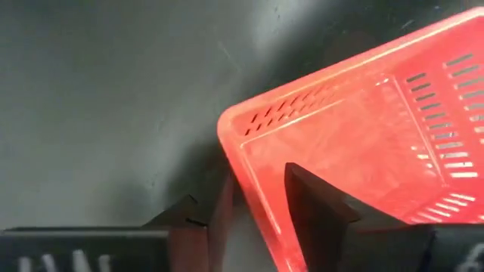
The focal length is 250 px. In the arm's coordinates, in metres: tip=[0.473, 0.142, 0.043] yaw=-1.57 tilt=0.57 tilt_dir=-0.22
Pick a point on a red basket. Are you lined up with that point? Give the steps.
Red basket: at (375, 122)
Going straight down, the gripper lands at: (250, 180)
Gap right in the picture ≈ 0.085 m
Gap up in the picture ≈ 0.039 m
Picture right, in the arm's axes = (cos(yaw), sin(yaw)) = (cos(-1.57), sin(-1.57)) = (0.001, -1.000)
Picture up, in the arm's axes = (-sin(yaw), cos(yaw)) = (1.000, 0.001)
Move = gap right × picture right + gap up × picture up = 0.085 × (0.001, -1.000) + 0.039 × (1.000, 0.001) = (0.039, -0.085) m
Target = tip + move = (0.473, 0.142) + (0.039, -0.085) = (0.512, 0.057) m
Length of the move = √(0.039² + (-0.085)²) = 0.094 m
Lined up (within 0.02 m)? 0.094 ≥ 0.02, so no
